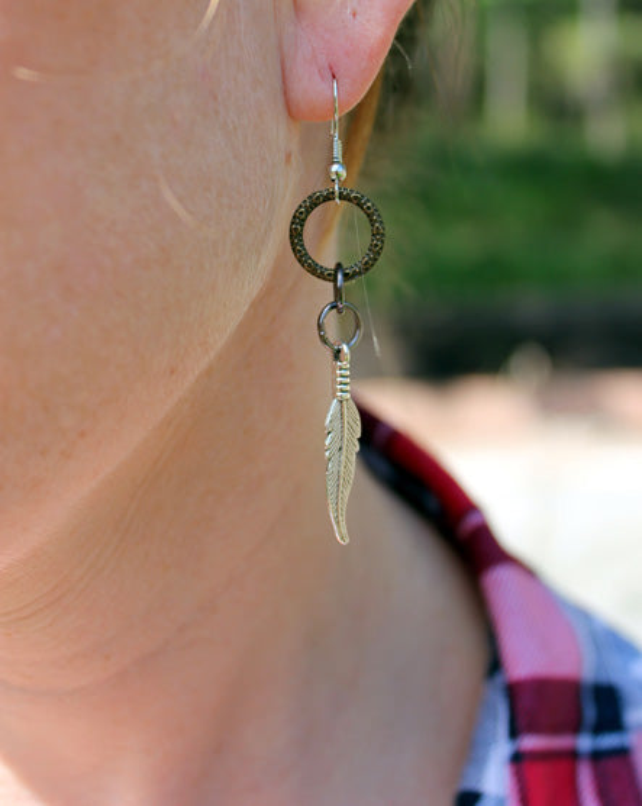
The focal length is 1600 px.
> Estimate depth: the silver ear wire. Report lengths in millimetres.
245
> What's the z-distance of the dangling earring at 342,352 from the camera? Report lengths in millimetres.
248
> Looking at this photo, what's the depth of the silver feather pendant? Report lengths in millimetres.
252
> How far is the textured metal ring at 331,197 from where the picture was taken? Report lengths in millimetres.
246
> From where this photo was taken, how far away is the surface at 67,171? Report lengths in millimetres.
217
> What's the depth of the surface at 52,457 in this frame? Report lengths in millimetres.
227
